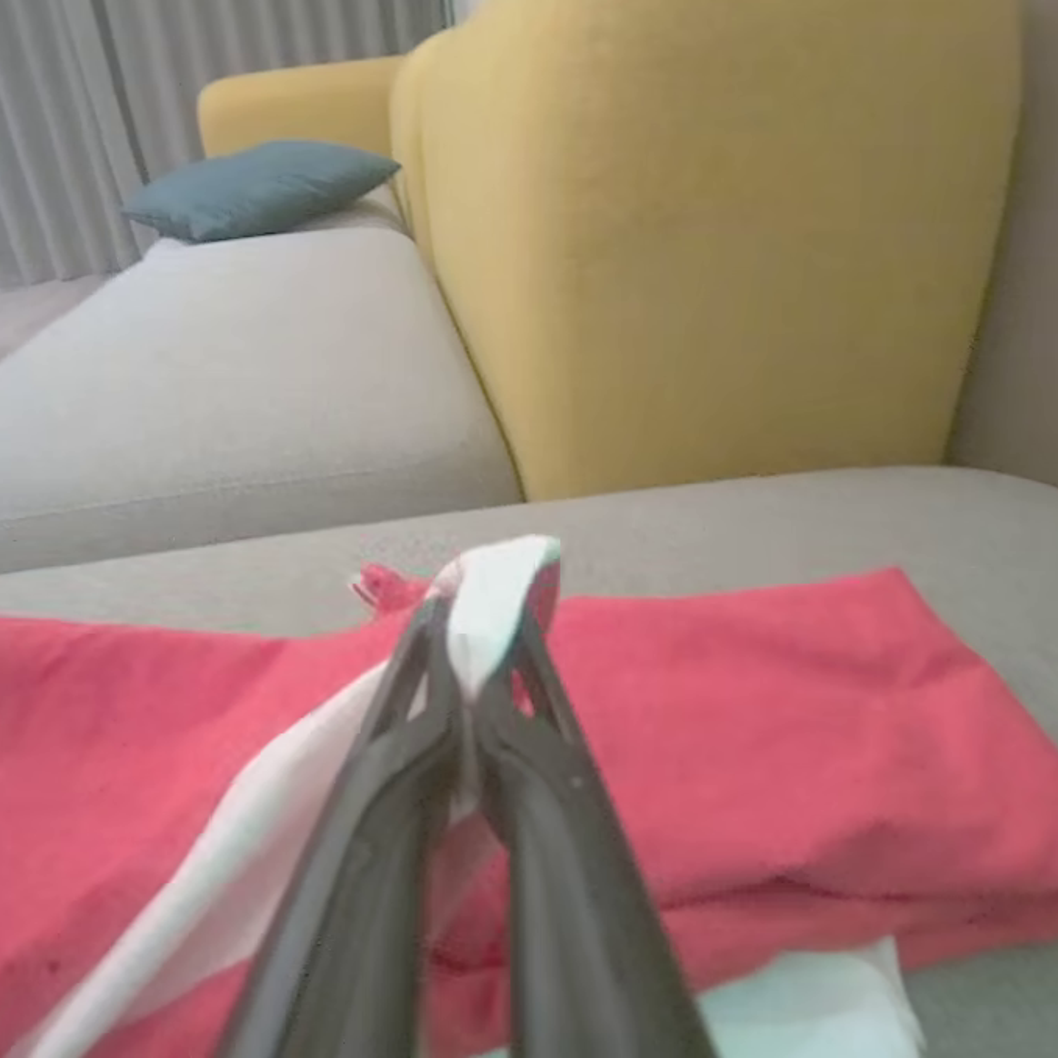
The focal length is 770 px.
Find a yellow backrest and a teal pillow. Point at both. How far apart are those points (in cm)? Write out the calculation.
Yellow backrest: pixel (706, 119), depth: about 43.1 cm
Teal pillow: pixel (262, 189), depth: about 153.1 cm
Difference across the image: about 72.5 cm
Depth difference = 153.1 - 43.1 = 110.0 cm
Total distance = sqrt(difference across the image^2 + depth difference^2) = sqrt(72.5^2 + 110.0^2) = 131.7 cm
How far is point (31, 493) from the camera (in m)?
0.58
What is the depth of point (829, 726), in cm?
21.4
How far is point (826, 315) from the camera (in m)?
0.49
